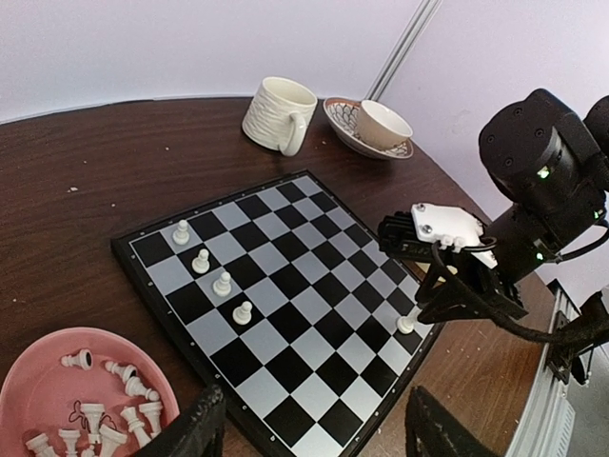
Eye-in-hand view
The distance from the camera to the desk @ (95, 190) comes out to 29.5 cm.
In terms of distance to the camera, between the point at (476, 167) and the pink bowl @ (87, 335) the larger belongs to the point at (476, 167).
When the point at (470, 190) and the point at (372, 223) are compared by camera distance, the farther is the point at (470, 190).
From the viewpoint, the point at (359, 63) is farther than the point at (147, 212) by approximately 42.1 cm.
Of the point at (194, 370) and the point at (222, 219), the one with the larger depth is the point at (222, 219).
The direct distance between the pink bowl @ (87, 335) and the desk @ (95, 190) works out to 18.7 cm.
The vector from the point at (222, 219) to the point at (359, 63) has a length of 62.5 cm.
